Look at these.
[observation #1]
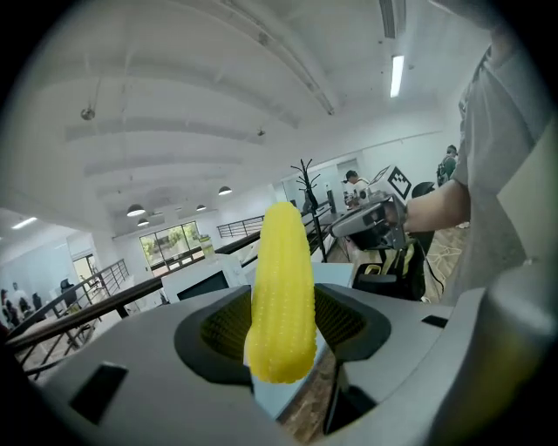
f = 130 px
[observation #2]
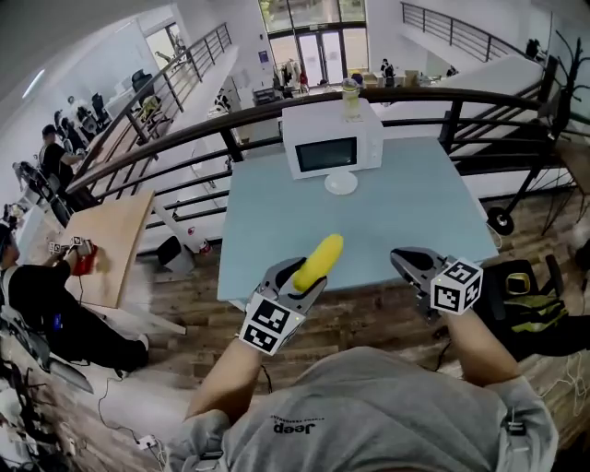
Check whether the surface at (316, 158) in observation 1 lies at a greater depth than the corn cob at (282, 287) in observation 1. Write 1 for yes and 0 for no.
1
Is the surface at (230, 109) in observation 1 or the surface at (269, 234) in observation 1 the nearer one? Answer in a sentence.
Of the surface at (230, 109) in observation 1 and the surface at (269, 234) in observation 1, the camera is closer to the surface at (269, 234) in observation 1.
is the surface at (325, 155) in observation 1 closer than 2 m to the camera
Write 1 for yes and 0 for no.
0
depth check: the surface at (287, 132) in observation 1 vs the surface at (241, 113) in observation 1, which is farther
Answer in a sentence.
When the surface at (287, 132) in observation 1 and the surface at (241, 113) in observation 1 are compared by camera distance, the farther is the surface at (287, 132) in observation 1.
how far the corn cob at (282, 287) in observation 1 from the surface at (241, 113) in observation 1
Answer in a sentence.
The actual distance between the corn cob at (282, 287) in observation 1 and the surface at (241, 113) in observation 1 is close to 3.81 m.
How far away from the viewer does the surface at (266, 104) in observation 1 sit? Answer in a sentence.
The surface at (266, 104) in observation 1 lies at roughly 2.52 m from the camera.
